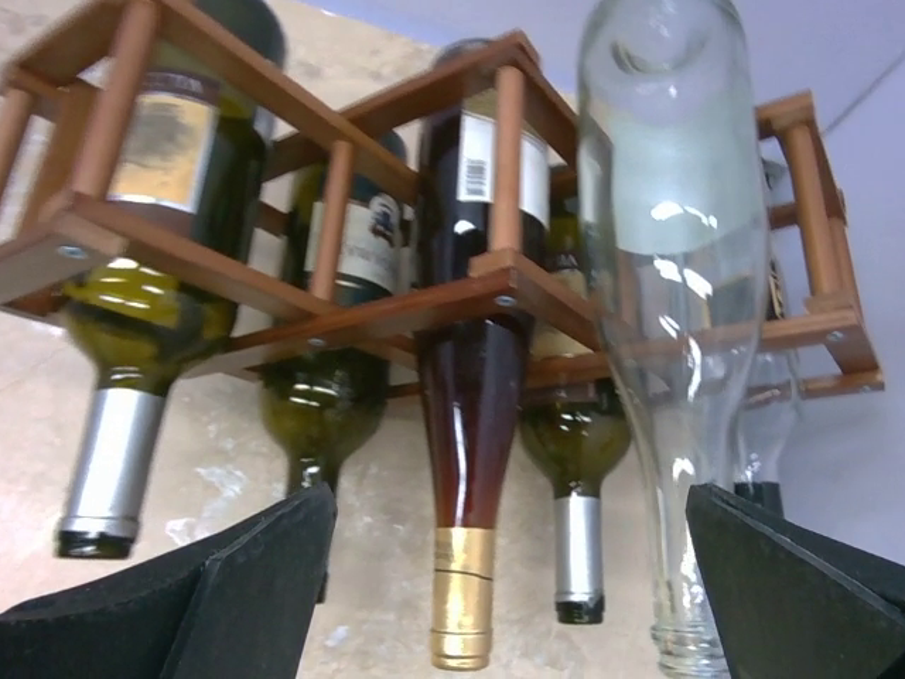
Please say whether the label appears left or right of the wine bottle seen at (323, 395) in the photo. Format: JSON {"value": "left"}
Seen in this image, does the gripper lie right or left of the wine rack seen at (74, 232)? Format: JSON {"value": "right"}
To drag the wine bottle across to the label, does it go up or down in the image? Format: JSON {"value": "up"}
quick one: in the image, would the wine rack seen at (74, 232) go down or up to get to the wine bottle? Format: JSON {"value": "down"}
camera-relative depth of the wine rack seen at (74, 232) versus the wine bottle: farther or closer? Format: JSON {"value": "closer"}
